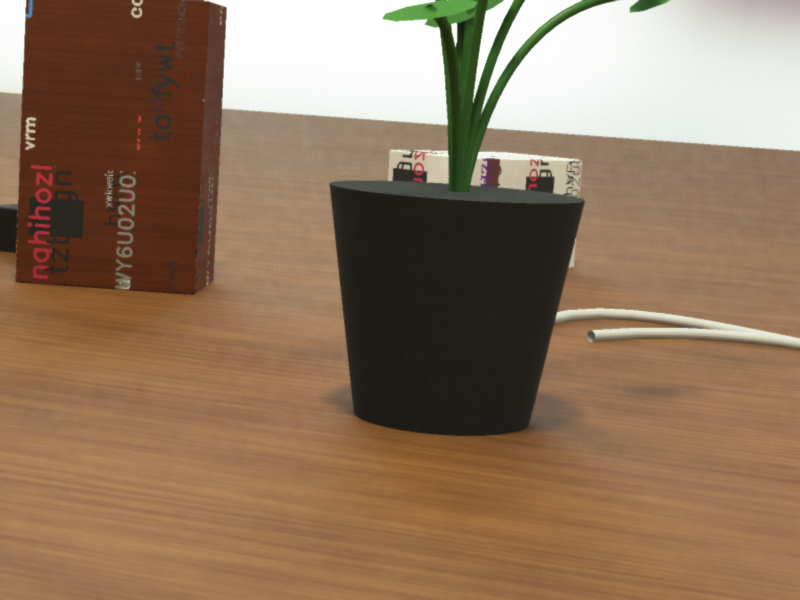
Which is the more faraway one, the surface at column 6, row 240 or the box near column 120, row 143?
Looks like the surface at column 6, row 240.

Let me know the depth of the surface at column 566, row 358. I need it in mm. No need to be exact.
It's about 800 mm away.

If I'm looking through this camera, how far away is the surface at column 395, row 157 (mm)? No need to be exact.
Estimated at 1163 mm.

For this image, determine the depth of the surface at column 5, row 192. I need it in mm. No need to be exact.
Looks like 1565 mm.

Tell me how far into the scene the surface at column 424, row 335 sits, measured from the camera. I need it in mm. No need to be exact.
597 mm or so.

